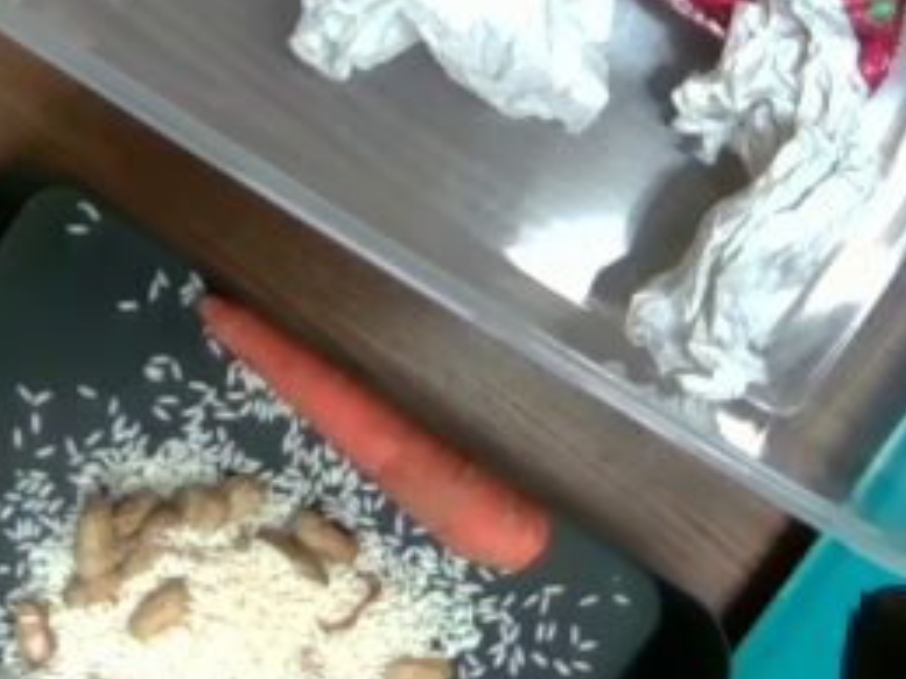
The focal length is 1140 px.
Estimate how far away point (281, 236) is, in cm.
37.1
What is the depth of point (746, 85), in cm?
31.1
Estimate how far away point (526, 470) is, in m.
0.371
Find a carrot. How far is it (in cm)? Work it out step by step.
Pixel: (484, 519)
Edge pixels: (214, 337), (536, 554)
Span in pixels = √((536 - 214)² + (554 - 337)²) = 388 px
Physical span ≈ 11.9 cm
Depth = focal length × physical span / span in pixels = 1140 × 11.9 / 388 = 35.0 cm
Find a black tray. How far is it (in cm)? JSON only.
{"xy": [71, 264], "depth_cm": 37.2}
